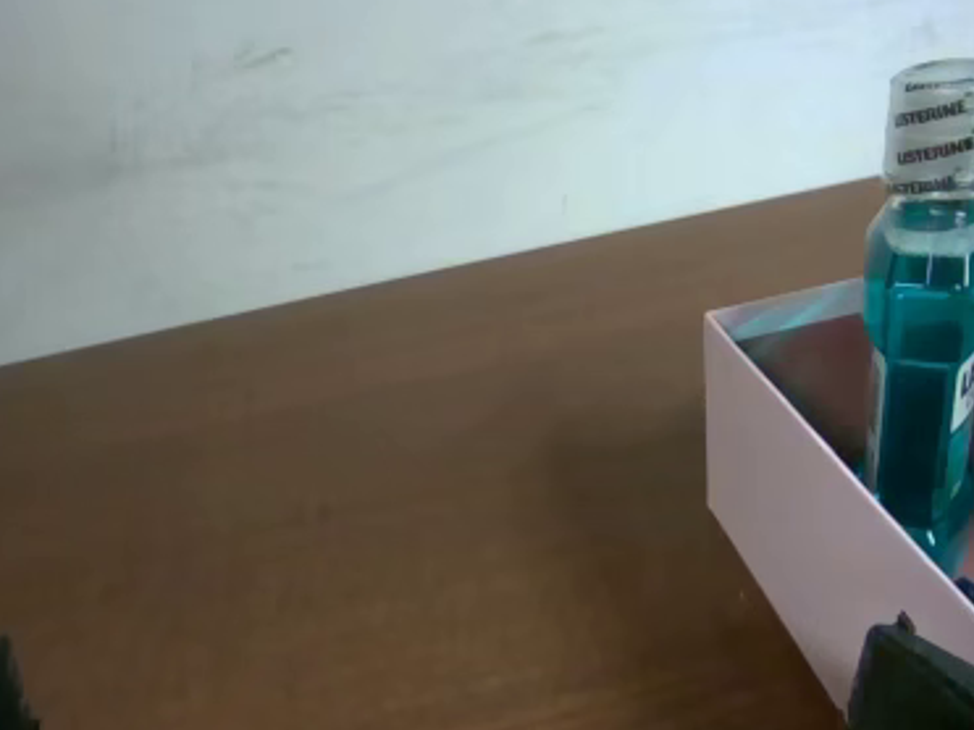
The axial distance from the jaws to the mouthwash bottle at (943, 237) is 161 mm.
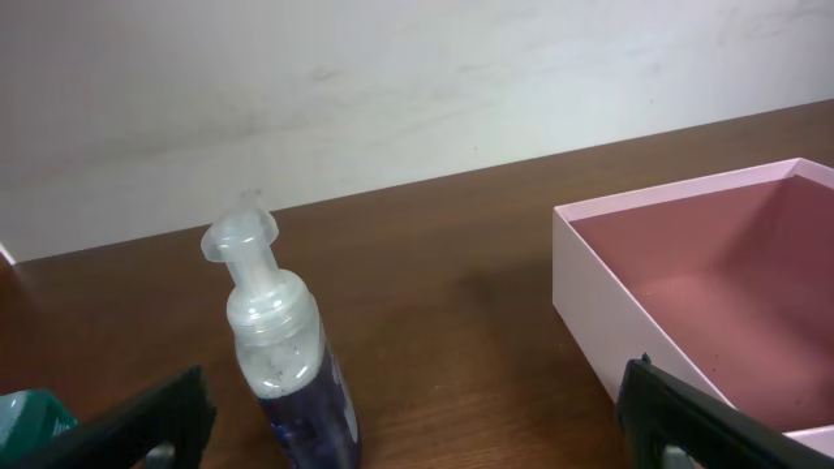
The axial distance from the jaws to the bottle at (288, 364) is 84 mm.
